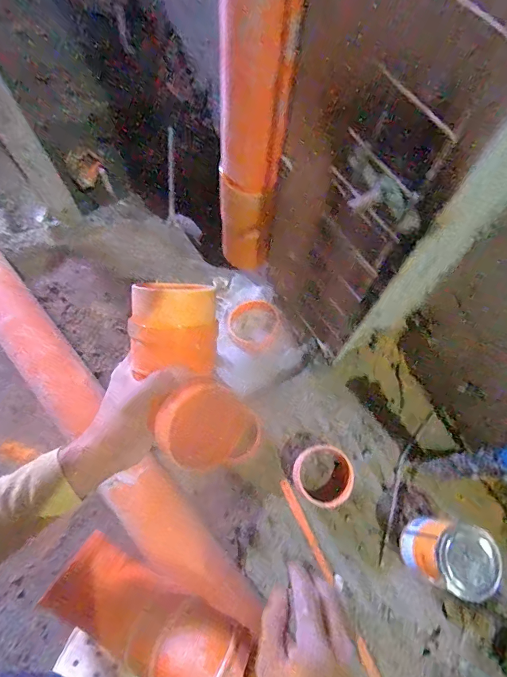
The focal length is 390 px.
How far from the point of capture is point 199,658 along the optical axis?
36.8cm

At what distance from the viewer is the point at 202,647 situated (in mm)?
373

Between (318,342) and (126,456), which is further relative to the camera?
(318,342)

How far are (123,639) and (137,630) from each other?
16 mm

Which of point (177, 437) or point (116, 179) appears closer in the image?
point (177, 437)

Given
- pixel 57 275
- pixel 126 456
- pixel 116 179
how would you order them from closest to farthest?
1. pixel 126 456
2. pixel 57 275
3. pixel 116 179

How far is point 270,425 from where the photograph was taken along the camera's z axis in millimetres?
597

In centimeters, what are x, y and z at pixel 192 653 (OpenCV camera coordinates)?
(-5.8, 30.4, 37.0)

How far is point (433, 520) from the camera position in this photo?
1.789 feet

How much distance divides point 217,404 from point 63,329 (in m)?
0.315

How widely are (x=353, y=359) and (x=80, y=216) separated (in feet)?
1.909

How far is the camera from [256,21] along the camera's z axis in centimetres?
34.6

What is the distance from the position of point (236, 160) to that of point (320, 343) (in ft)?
0.985

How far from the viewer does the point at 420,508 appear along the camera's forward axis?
56.2cm

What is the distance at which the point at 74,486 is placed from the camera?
14.52 inches

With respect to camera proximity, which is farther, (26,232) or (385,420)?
(26,232)

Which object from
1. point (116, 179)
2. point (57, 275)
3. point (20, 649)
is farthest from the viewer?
point (116, 179)

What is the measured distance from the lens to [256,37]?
0.357m

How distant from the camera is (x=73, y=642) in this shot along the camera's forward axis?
47.1 cm

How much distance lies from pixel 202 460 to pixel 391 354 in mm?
333

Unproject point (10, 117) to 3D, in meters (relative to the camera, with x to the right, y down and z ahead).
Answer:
(-0.472, -0.427, 0.780)

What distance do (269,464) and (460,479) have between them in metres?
0.270

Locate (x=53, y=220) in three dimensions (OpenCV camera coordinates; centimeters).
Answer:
(-37.2, -22.0, 74.2)
